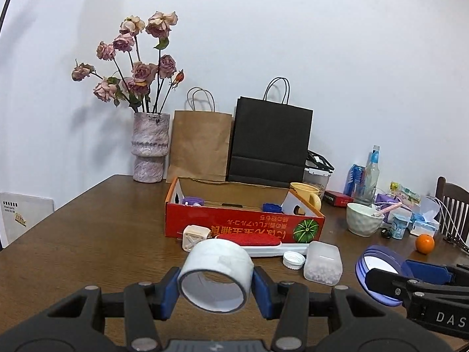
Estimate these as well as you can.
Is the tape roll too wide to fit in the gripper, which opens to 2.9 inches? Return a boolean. False
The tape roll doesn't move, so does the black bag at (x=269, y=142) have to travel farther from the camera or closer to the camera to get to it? closer
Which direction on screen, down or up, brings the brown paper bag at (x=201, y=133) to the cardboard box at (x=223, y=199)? down
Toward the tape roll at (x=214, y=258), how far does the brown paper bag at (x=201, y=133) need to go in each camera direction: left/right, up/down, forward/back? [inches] right 2.1 / down 11.4 / back 26.7
